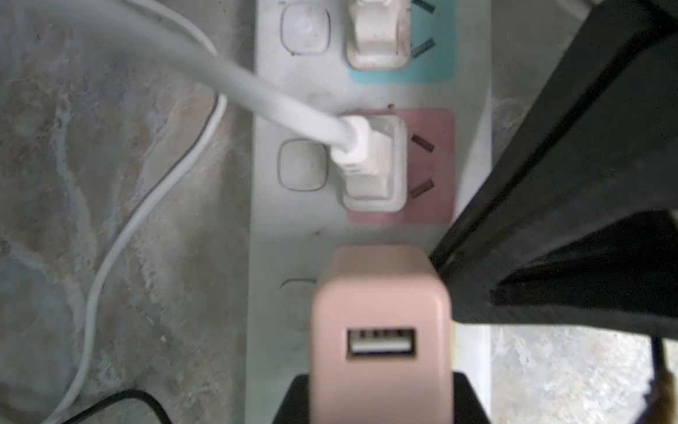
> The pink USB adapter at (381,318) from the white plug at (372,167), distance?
about 4.1 centimetres
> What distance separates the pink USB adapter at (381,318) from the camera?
about 7.0 centimetres
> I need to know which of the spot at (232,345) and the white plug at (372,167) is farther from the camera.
the spot at (232,345)
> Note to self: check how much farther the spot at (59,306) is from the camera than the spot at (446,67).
about 6.3 centimetres
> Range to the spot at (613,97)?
about 5.9 centimetres
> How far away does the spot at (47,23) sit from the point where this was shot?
about 17.1 centimetres
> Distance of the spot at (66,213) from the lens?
about 17.3 centimetres
